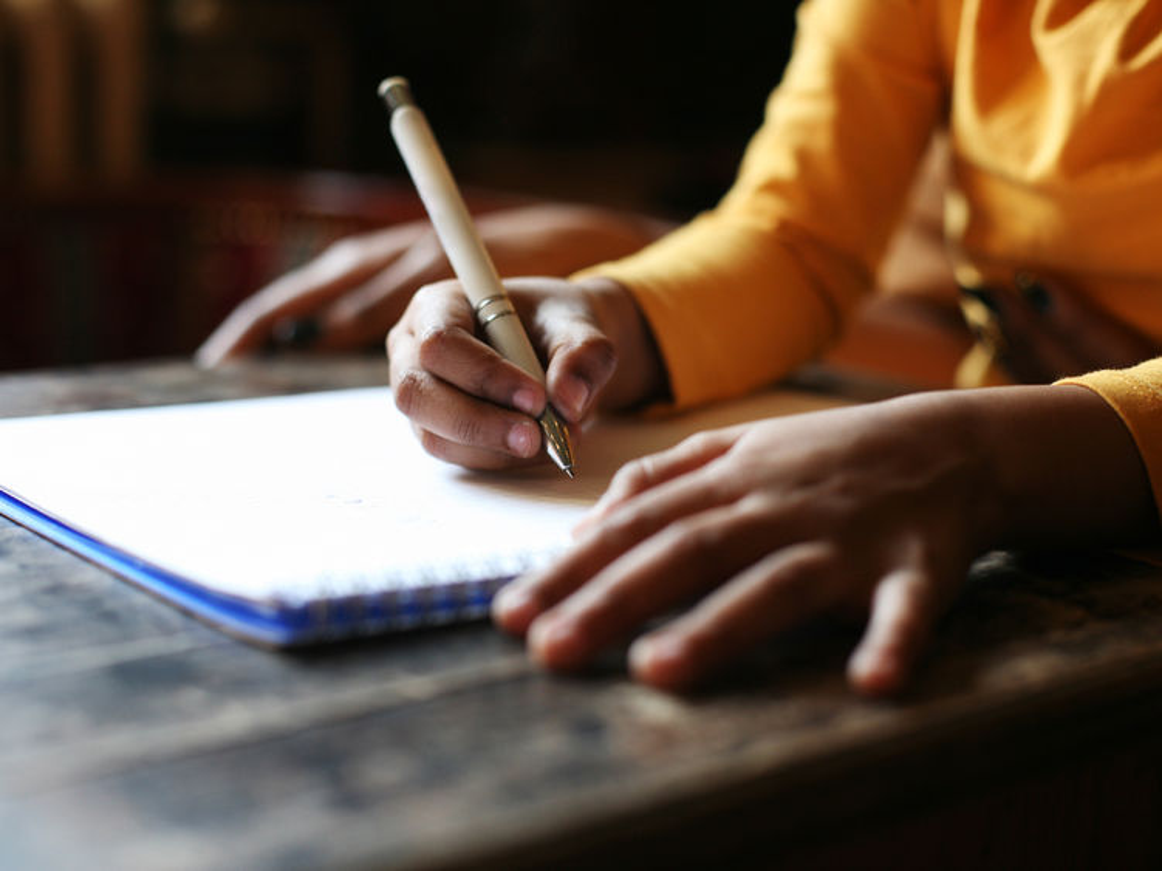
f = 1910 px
How far is the gold pen nib from where the picture was taken? Answer: ~21.0 inches
Estimate the distance between the camera and the pen at <466, 249>. Answer: ~23.3 inches
Point <814, 157> is how far from the camera? Answer: ~28.7 inches
In three-dimensional space, how far apart are point <243, 703> and point <814, 157>? Answer: ~15.5 inches
The gold pen nib at <557, 440> and the pen at <466, 249>: distance? Answer: ~3.5 inches
Point <782, 673> and point <1063, 177>: distance? Answer: ~11.5 inches
